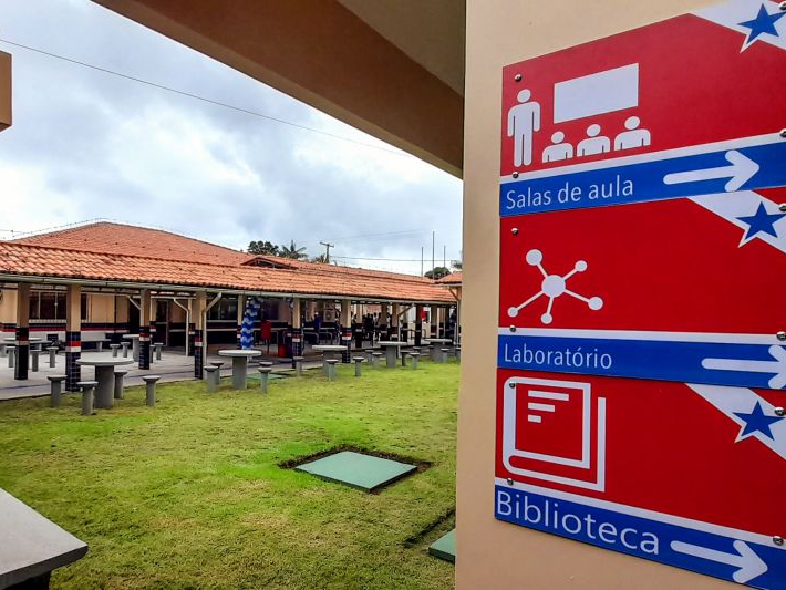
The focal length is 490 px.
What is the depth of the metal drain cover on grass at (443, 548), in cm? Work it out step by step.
Endpoints: (453, 528), (453, 563)
Actual size ≈ 25.7 cm
Size in the image = 563 - 528 = 35 px
Depth = focal length × actual size / size in the image = 490 × 25.7 / 35 = 359.8 cm
